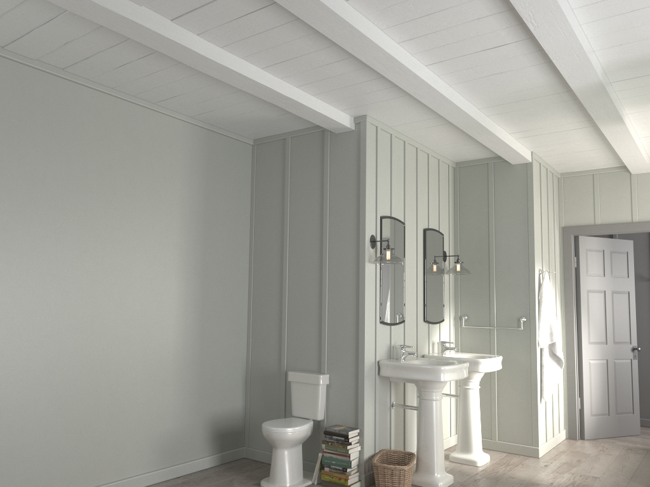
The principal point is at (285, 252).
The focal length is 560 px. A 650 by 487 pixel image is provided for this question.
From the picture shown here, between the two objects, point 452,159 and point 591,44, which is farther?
point 452,159

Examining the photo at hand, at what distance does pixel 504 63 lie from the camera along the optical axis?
11.0 feet

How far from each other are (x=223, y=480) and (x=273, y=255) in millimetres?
1820

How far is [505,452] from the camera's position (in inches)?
203

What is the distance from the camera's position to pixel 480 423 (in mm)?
4833

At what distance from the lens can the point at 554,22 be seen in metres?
2.69

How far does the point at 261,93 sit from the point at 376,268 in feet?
5.23

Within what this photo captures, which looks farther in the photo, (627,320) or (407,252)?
(627,320)

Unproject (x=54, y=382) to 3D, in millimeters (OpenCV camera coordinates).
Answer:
(-1437, 808, 3491)

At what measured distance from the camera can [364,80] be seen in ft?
12.0

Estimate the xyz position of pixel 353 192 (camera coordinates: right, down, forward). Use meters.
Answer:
(0.52, -0.46, 4.35)

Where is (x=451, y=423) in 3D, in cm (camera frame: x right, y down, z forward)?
(158, 164, 535)

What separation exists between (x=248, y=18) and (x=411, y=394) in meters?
3.27

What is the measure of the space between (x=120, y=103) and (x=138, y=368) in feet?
6.18

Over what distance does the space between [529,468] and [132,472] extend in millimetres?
3195

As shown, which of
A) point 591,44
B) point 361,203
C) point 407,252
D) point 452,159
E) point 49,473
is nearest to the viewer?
point 591,44

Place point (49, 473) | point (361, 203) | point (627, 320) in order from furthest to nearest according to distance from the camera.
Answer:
point (627, 320), point (361, 203), point (49, 473)

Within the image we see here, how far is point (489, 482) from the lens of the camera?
4.24 m

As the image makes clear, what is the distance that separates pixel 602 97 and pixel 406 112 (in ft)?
4.25

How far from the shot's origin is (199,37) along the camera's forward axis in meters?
3.11

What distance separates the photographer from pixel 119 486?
12.5 ft

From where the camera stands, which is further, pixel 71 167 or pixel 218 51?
pixel 71 167

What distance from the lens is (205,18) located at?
2.92 m
